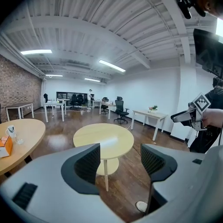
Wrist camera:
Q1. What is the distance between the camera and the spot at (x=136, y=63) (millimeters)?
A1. 2662 mm.

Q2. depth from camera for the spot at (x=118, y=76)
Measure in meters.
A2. 4.326 m.

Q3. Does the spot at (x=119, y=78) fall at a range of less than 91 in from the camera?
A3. No.

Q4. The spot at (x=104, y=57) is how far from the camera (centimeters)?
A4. 260.4 cm.

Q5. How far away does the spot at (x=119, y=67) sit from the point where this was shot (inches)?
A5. 92.8 in.

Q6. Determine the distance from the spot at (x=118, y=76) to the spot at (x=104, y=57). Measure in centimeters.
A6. 192.9 cm.

